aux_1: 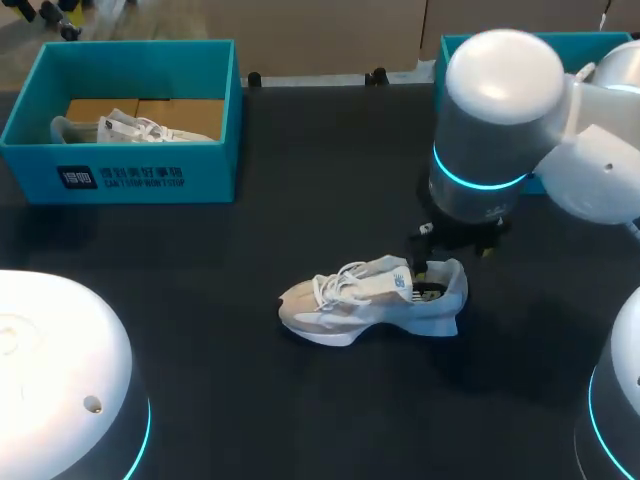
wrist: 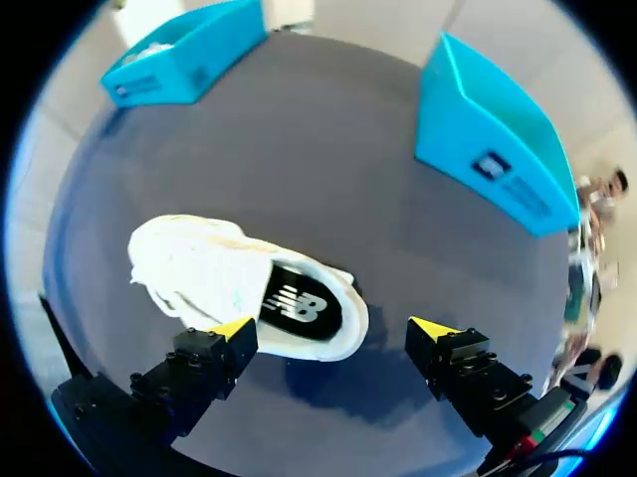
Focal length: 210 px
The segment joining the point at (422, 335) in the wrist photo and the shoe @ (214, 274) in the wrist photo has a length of 14.8 centimetres.
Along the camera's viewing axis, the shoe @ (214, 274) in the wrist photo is 14.5 centimetres out.
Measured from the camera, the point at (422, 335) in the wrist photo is 8.8 centimetres away.
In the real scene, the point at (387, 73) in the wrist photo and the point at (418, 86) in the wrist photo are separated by 7.3 centimetres, point to point.
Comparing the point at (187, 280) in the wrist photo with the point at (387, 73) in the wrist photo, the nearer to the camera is the point at (187, 280) in the wrist photo.
